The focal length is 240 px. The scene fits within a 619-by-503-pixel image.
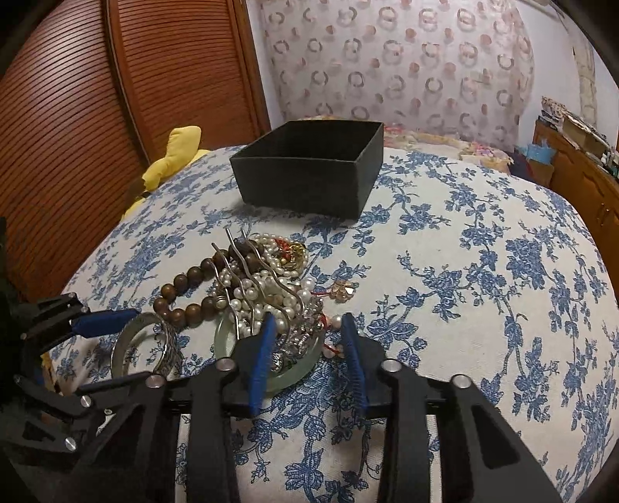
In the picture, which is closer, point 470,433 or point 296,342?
point 470,433

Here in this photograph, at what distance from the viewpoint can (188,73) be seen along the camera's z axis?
0.688m

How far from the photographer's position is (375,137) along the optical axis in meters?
0.202

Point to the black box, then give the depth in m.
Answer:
(310, 170), 0.184 m

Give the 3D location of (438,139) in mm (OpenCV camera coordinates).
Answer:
(720, -671, 1045)

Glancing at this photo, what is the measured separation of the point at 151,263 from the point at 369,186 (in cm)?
23.6

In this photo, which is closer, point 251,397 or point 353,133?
point 251,397

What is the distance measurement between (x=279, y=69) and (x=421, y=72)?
1248 mm

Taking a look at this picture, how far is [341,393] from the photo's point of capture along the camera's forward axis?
0.112 meters

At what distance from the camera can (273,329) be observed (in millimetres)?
106

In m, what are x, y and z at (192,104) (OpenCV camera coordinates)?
(-0.504, -0.678, 0.781)

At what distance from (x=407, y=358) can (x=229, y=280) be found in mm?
121

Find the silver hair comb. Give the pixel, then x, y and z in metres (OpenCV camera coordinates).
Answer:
[267,294], at (-0.025, 0.021, 0.146)

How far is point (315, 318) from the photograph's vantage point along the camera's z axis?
125mm

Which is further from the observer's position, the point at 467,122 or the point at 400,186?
the point at 467,122

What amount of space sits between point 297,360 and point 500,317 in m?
0.137

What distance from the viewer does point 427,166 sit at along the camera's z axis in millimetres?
263

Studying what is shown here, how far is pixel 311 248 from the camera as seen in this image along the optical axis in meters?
0.190

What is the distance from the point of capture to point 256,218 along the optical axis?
23.0 cm

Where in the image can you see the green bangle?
[294,377]
